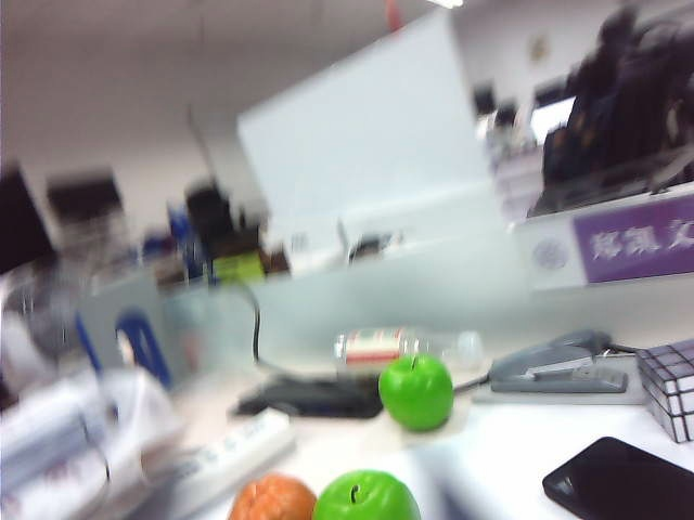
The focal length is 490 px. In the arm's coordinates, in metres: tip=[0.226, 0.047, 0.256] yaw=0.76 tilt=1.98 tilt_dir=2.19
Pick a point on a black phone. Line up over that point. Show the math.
Black phone: at (618, 482)
Where the gripper would land: below the picture
Offset right in the picture ~ 0.143 m
Offset up in the picture ~ 0.255 m
Picture right, in the arm's axes = (cos(yaw), sin(yaw)) = (cos(0.76), sin(0.76)) = (0.725, 0.689)
Picture up, in the arm's axes = (-sin(yaw), cos(yaw)) = (-0.689, 0.725)
Move = offset right * picture right + offset up * picture up = 0.143 * (0.725, 0.689) + 0.255 * (-0.689, 0.725) = (-0.072, 0.283) m
New position = tip + move = (0.226, 0.047) + (-0.072, 0.283) = (0.154, 0.330) m
Length of the move = sqrt((-0.072)**2 + 0.283**2) = 0.292 m
Lined up already (within 0.02 m)? 0.292 >= 0.02, so no
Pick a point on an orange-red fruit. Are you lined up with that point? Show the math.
Orange-red fruit: at (272, 502)
Where the gripper would land: below the picture
Offset right in the picture ~ -0.109 m
Offset up in the picture ~ 0.261 m
Picture right, in the arm's axes = (cos(yaw), sin(yaw)) = (cos(0.76), sin(0.76)) = (0.725, 0.689)
Picture up, in the arm's axes = (-sin(yaw), cos(yaw)) = (-0.689, 0.725)
Move = offset right * picture right + offset up * picture up = -0.109 * (0.725, 0.689) + 0.261 * (-0.689, 0.725) = (-0.259, 0.114) m
New position = tip + move = (0.226, 0.047) + (-0.259, 0.114) = (-0.033, 0.161) m
Length of the move = sqrt((-0.259)**2 + 0.114**2) = 0.283 m
Lined up (within 0.02 m)? 0.283 >= 0.02, so no
